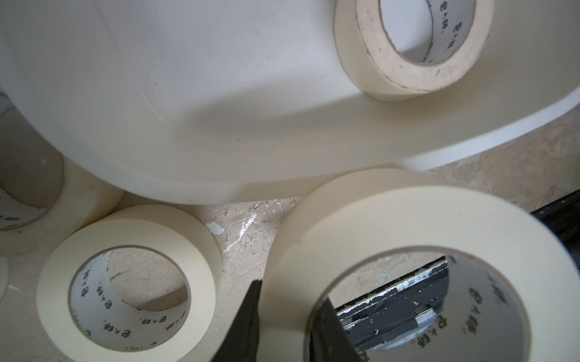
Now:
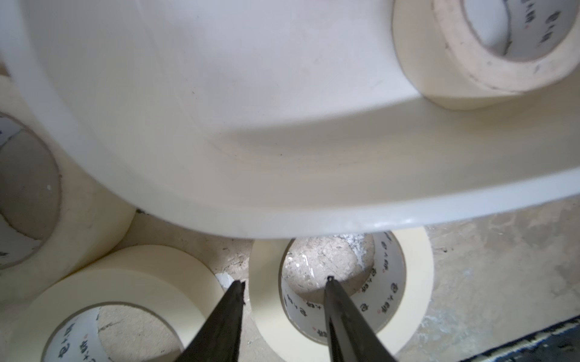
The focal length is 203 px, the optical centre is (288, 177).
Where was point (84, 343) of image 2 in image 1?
[100, 288]
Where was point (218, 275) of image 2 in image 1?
[208, 225]
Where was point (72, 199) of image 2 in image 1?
[73, 164]
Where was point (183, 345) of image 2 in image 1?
[186, 276]
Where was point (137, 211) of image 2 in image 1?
hidden
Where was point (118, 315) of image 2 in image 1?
[125, 265]
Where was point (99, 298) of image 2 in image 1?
[110, 244]
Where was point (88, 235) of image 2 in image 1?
[92, 193]
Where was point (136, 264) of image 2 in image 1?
[137, 216]
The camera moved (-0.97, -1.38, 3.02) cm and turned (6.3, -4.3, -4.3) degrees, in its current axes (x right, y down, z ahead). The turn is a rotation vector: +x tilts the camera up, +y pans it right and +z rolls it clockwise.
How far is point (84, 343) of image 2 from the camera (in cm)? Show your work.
Match in image 1: (100, 288)
Lens distortion: small, but non-square pixels can throw off triangulation
Depth ≈ 13.8 cm
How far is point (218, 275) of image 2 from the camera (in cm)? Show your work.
Match in image 1: (208, 225)
Lens distortion: small, but non-square pixels can throw off triangulation
Depth ≈ 15.3 cm
